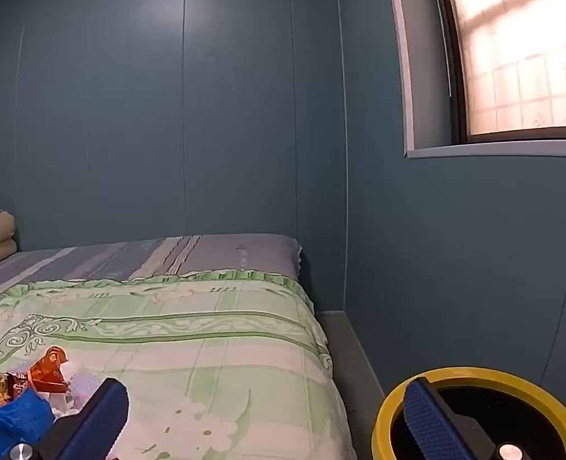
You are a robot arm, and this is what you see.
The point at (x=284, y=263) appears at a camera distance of one hundred twenty-four centimetres.
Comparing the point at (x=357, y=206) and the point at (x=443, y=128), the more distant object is the point at (x=357, y=206).
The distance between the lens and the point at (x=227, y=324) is sixty-one centimetres.
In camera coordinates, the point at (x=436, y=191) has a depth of eighty centimetres.
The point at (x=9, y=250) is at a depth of one hundred sixty-four centimetres.
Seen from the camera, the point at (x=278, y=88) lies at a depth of one hundred seventy-two centimetres.
